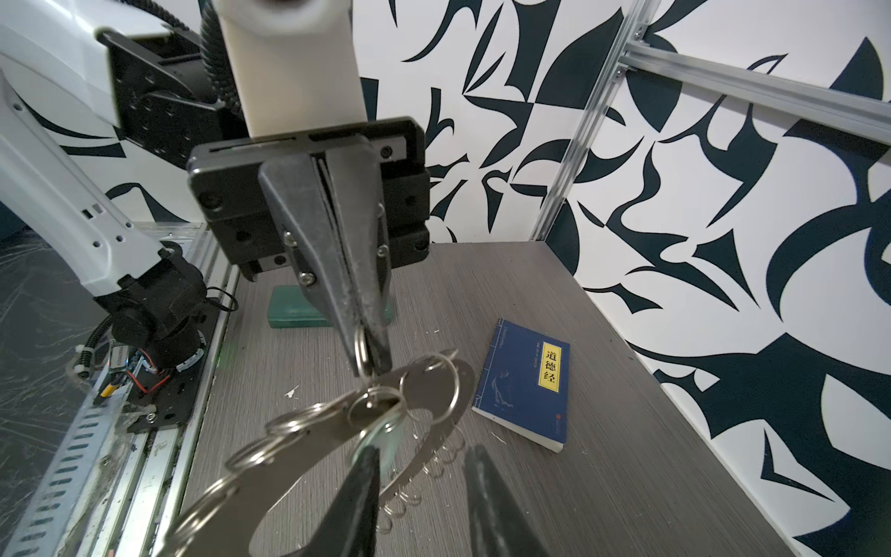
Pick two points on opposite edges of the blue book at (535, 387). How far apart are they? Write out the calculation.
Physical size: about 13.1 cm
Opposite edges: (482, 371), (566, 397)
Size in the image = sqrt((566 - 482)^2 + (397 - 371)^2) = 88 px
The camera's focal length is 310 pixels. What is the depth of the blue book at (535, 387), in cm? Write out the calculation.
Depth = focal length * physical size / size in the image = 310 * 13.1 / 88 = 46.1 cm
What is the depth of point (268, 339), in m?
0.482
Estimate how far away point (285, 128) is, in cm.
13.5
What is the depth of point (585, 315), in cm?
64.7
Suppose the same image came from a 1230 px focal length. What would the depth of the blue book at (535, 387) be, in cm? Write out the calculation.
Depth = focal length * physical size / size in the image = 1230 * 13.1 / 88 = 183.1 cm
